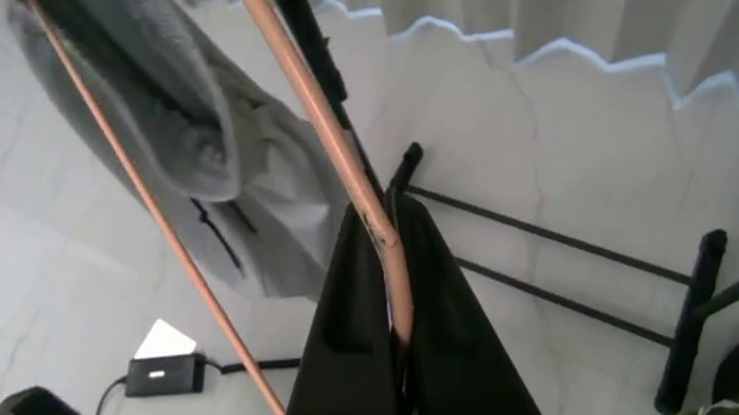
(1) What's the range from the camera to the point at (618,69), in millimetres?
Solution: ~1282mm.
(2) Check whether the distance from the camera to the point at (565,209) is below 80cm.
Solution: No.
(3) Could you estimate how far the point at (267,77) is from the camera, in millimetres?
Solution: ~1588mm.
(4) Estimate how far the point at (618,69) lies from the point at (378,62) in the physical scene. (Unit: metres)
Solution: ~0.682m.
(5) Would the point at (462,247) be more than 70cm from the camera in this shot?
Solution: Yes.
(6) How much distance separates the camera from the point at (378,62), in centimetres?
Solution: ~150.9cm.
